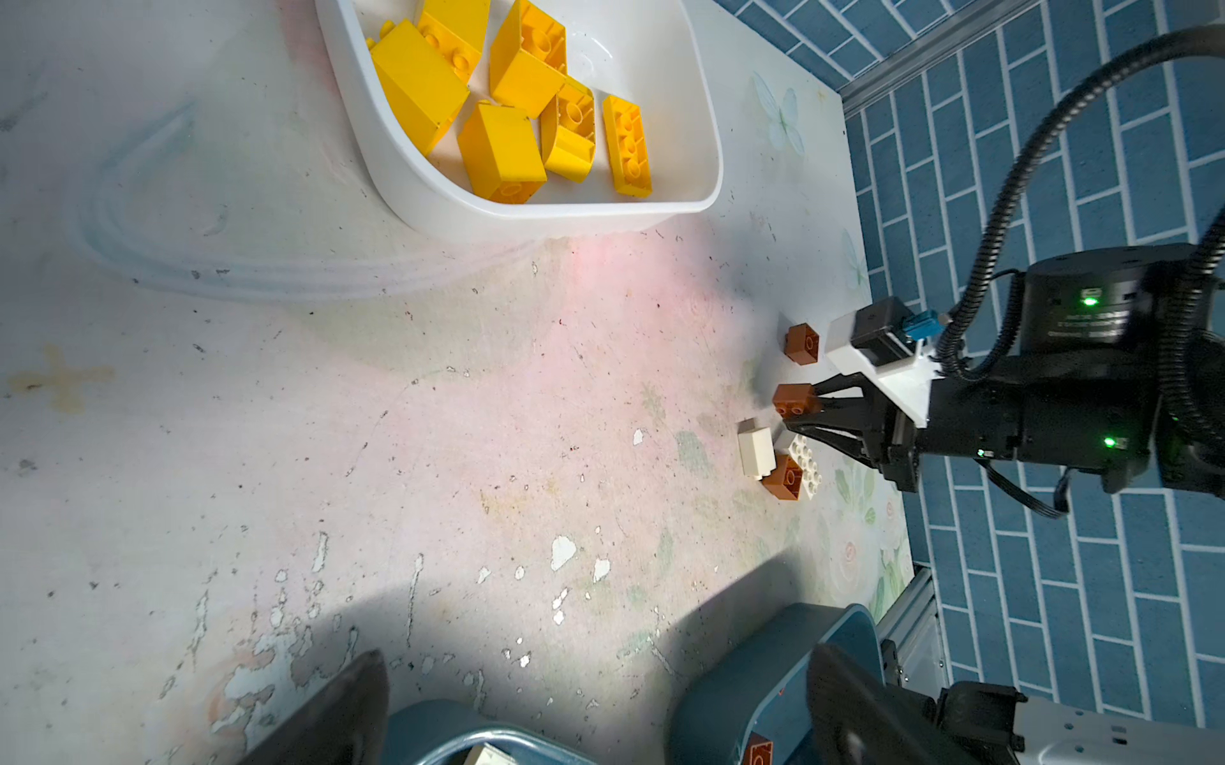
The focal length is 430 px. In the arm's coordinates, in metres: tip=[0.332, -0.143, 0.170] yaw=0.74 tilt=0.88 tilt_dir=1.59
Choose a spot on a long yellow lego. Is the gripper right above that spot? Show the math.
Long yellow lego: pixel (427, 94)
Spot straight below the gripper: (394, 567)
Gap right in the picture ≈ -0.009 m (as if seen from straight overhead; perspective puts the point's pixel right of the landing spot)
Gap up in the picture ≈ 0.219 m
Picture right, in the arm's axes = (cos(yaw), sin(yaw)) = (cos(0.74), sin(0.74)) = (0.738, 0.674)
Picture up, in the arm's axes = (-sin(yaw), cos(yaw)) = (-0.674, 0.738)
Move = gap right · picture right + gap up · picture up = -0.009 · (0.738, 0.674) + 0.219 · (-0.674, 0.738) = (-0.154, 0.156) m
Target = tip + move = (0.332, -0.143) + (-0.154, 0.156) = (0.178, 0.013) m
Distance to move = √((-0.154)² + 0.156²) = 0.219 m
Lined up (within 0.02 m)? 0.219 ≥ 0.02, so no
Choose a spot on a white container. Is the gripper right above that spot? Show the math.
White container: pixel (631, 49)
Spot straight below the gripper: (394, 567)
Gap right in the picture ≈ 0.140 m
Gap up in the picture ≈ 0.348 m
Picture right, in the arm's axes = (cos(yaw), sin(yaw)) = (cos(0.74), sin(0.74)) = (0.738, 0.674)
Picture up, in the arm's axes = (-sin(yaw), cos(yaw)) = (-0.674, 0.738)
Move = gap right · picture right + gap up · picture up = 0.140 · (0.738, 0.674) + 0.348 · (-0.674, 0.738) = (-0.131, 0.351) m
Target = tip + move = (0.332, -0.143) + (-0.131, 0.351) = (0.201, 0.208) m
Distance to move = √((-0.131)² + 0.351²) = 0.375 m
Lined up (within 0.02 m)? 0.375 ≥ 0.02, so no
